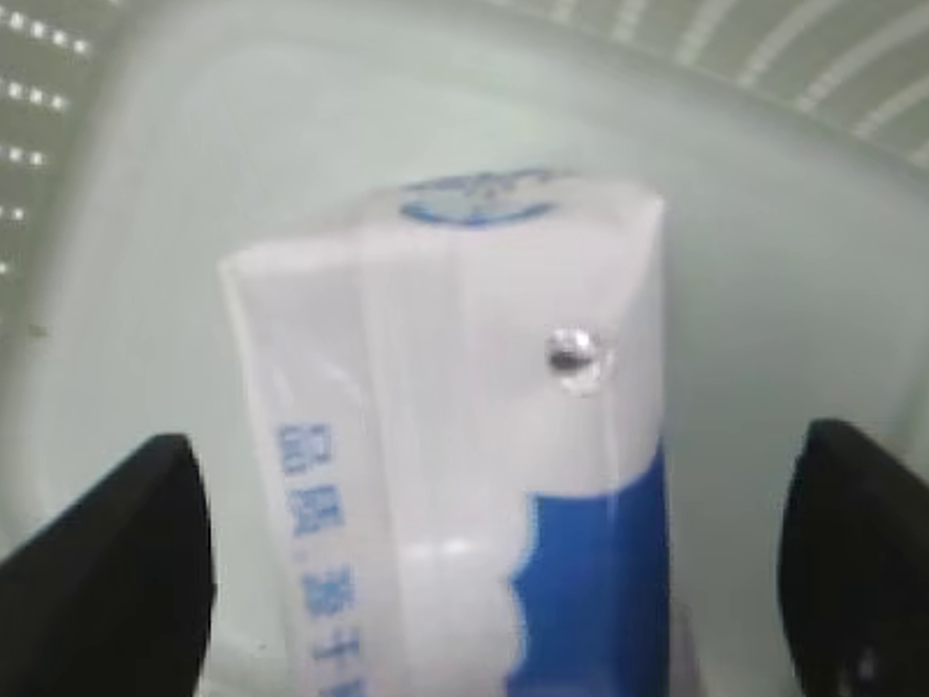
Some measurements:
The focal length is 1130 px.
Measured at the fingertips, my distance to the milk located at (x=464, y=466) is 1.3 inches.
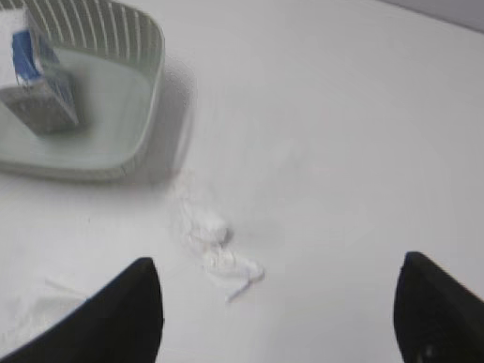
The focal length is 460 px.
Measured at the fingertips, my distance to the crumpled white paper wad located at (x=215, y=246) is 12.5 inches.
